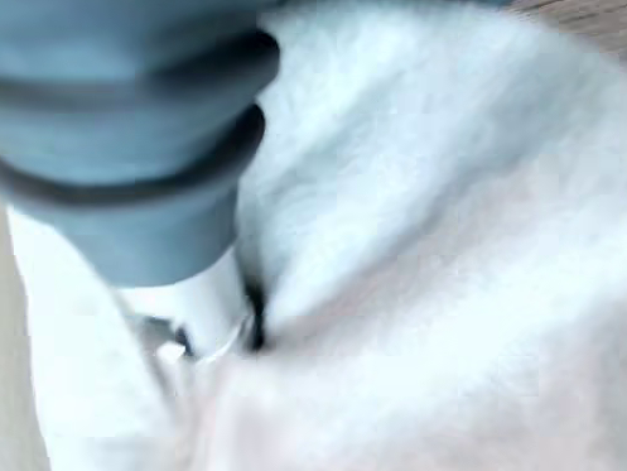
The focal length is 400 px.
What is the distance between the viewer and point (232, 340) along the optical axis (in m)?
0.084

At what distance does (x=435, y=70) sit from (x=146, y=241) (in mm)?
61

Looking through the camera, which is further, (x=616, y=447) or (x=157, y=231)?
(x=616, y=447)

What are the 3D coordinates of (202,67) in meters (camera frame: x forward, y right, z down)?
(0.043, -0.012, -0.019)

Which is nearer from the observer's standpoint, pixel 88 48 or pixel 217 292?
pixel 88 48

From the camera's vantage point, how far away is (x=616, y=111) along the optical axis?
0.265 feet

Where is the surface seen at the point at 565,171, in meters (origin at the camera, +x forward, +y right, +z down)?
(0.079, 0.047, -0.012)

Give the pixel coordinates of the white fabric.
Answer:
(435, 227)

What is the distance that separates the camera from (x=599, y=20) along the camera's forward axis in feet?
0.939

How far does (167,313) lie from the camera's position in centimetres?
7.2

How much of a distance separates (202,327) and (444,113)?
63 mm

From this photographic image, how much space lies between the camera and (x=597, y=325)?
0.266ft

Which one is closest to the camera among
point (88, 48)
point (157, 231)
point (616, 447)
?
point (88, 48)

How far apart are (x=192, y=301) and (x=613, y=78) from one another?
3.63 inches

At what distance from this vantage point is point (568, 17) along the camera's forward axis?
295 millimetres

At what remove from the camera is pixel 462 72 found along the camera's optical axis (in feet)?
0.259

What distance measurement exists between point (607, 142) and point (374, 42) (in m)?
0.049

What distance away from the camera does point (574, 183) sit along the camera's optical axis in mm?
79
